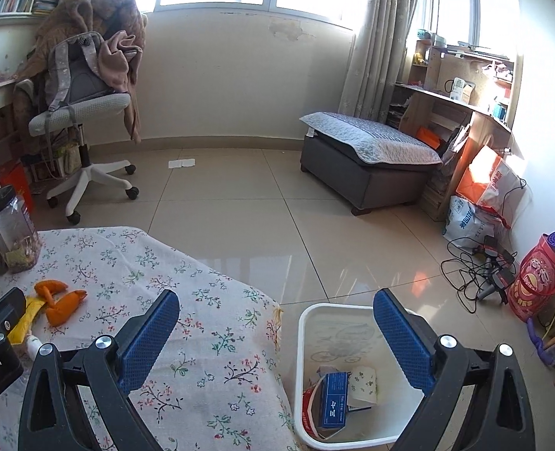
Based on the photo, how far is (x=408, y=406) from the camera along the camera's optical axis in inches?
10.37

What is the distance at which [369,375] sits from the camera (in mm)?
383

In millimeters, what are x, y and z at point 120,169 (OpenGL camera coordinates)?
(-939, 337, -1182)

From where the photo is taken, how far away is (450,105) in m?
1.16

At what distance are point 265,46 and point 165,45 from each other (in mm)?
682

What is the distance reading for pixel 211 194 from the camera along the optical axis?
107.6cm

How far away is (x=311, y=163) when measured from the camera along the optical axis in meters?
1.31

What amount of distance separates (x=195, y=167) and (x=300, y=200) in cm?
65.2

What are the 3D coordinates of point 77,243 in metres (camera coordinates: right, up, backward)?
(-0.408, -0.036, -0.359)

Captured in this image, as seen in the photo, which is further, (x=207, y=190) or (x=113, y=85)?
(x=207, y=190)

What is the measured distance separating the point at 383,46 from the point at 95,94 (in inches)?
64.76

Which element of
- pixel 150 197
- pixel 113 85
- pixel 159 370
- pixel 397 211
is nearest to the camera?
pixel 159 370

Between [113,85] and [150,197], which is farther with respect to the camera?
[150,197]

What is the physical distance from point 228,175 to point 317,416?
3.856ft

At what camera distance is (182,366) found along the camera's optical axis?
0.23m

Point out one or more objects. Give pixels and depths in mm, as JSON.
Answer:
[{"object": "blue box", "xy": [332, 399], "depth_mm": 322}, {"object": "red-and-white wrapper", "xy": [308, 402], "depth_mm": 338}, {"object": "floral paper cup", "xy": [363, 386], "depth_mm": 364}]

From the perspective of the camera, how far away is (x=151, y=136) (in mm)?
1472

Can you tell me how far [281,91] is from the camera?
1.49 metres
